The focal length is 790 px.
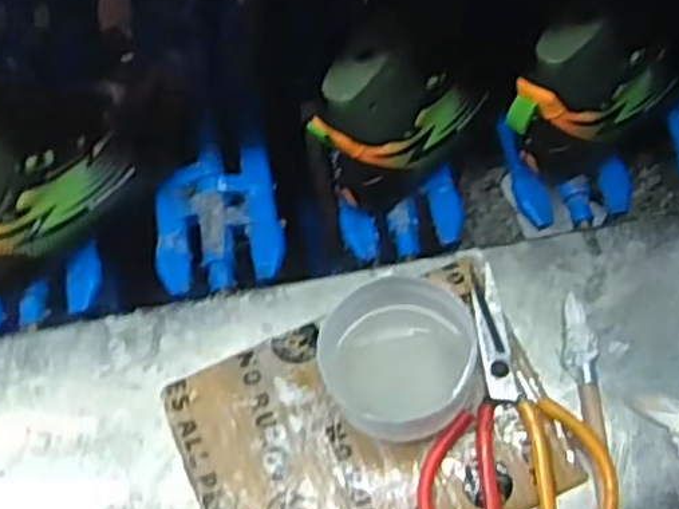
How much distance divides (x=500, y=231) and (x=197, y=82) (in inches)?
11.65

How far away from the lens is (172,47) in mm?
728

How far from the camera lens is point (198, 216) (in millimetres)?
647

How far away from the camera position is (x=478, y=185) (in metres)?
0.758

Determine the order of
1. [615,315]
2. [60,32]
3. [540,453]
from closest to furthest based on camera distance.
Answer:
1. [540,453]
2. [615,315]
3. [60,32]

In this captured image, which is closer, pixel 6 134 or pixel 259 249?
pixel 6 134

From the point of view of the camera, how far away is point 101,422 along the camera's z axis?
0.549m

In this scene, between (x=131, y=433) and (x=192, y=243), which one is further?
(x=192, y=243)

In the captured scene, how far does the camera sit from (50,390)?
0.561 m

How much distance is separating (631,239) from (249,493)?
33.2cm

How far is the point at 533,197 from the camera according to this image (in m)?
0.648

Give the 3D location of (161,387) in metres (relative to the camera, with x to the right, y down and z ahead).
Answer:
(-0.119, 0.092, 0.552)

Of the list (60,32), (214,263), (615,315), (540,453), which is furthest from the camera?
(60,32)

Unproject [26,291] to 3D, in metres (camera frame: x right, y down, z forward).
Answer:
(-0.231, 0.030, 0.625)

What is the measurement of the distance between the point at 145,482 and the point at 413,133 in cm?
30.5

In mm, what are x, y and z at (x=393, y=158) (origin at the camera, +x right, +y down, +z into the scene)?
(41, -69, 588)

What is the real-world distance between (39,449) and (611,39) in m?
0.478

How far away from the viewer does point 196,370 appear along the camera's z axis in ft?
1.815

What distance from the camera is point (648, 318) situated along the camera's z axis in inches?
21.73

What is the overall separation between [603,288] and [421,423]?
0.612ft

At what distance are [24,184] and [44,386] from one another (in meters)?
0.138

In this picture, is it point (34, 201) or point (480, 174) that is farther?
point (480, 174)

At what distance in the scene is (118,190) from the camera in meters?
0.630
